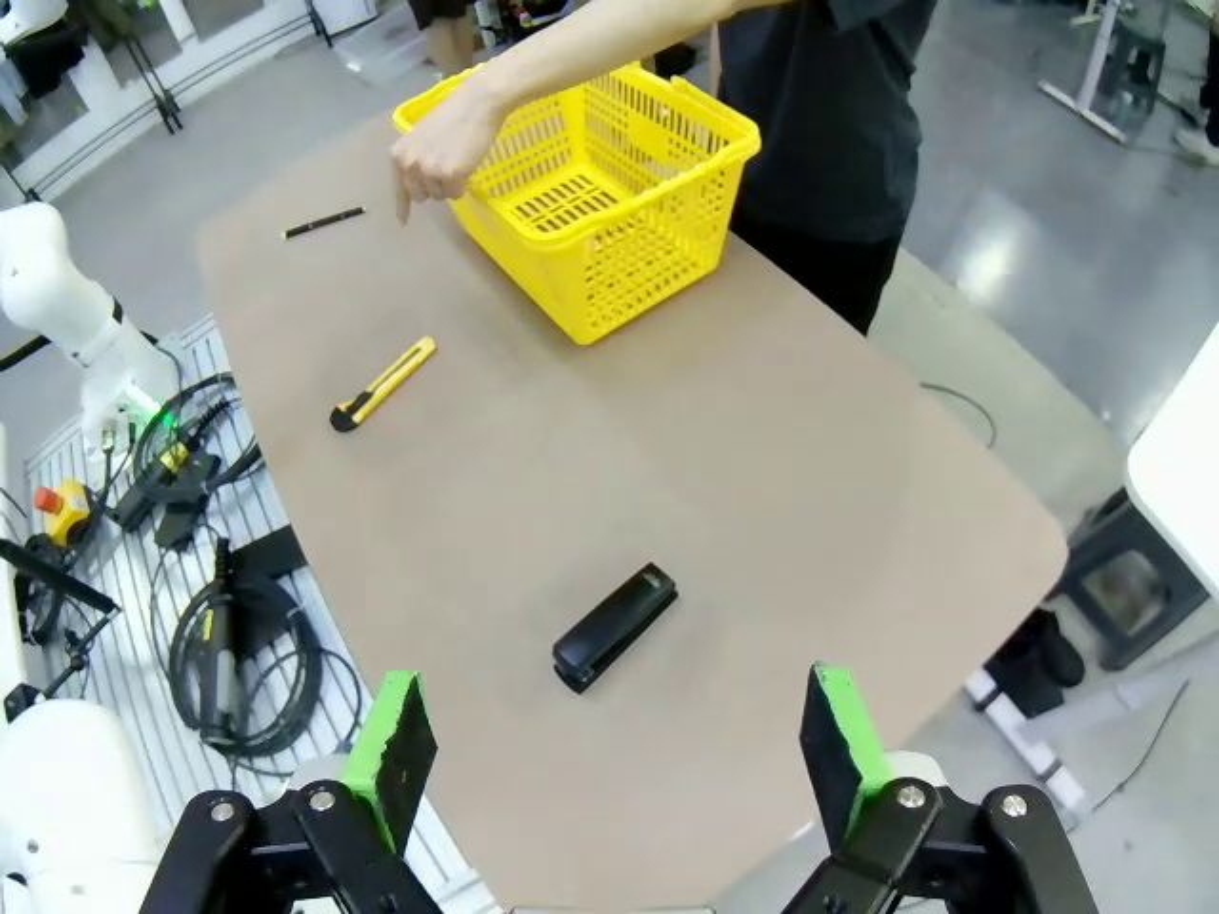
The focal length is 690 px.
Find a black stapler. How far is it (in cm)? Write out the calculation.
Pixel: (614, 627)
Edges: (559, 677), (664, 572)
Size in pixels = √((664 - 559)² + (677 - 572)²) = 148 px
True size ≈ 11.8 cm
Distance from the camera = focal length × true size / size in pixels = 690 × 11.8 / 148 = 55.0 cm
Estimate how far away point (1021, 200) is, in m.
2.04
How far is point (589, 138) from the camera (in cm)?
82.8
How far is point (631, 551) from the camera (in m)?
0.60
